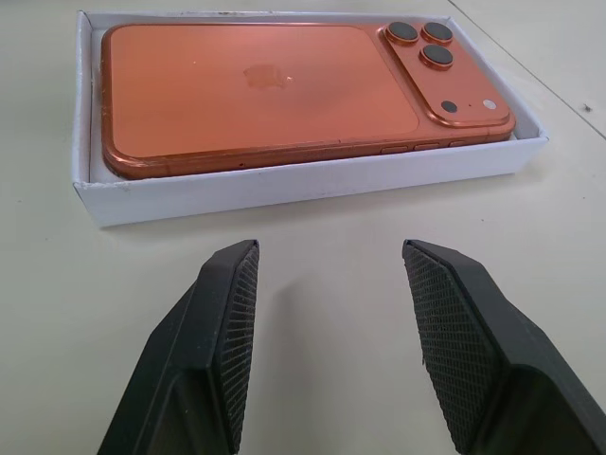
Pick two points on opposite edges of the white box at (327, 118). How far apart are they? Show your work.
Physical span ≈ 18.5 cm
Edge pixels: (74, 118), (536, 118)
Span in the image = 536 - 74 = 462 px
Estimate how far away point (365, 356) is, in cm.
10.8
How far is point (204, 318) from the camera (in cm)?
6.5
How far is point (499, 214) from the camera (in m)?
0.157
